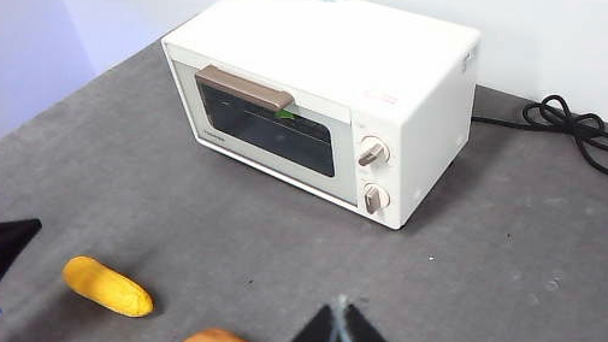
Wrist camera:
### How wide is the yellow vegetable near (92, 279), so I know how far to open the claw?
Best guess: 1.6 inches.

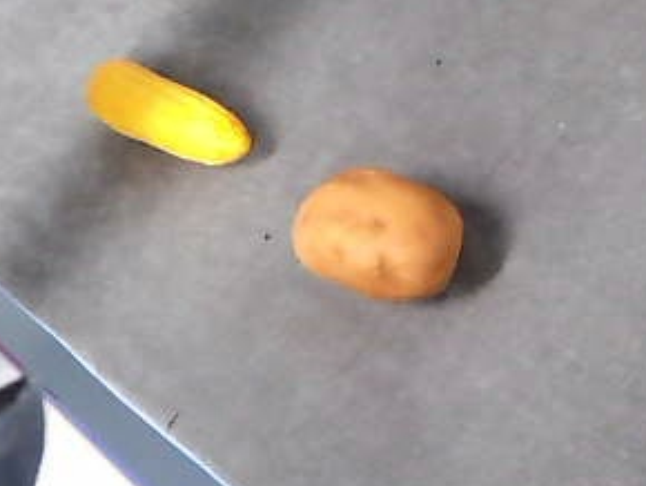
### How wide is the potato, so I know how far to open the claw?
Best guess: 2.3 inches.

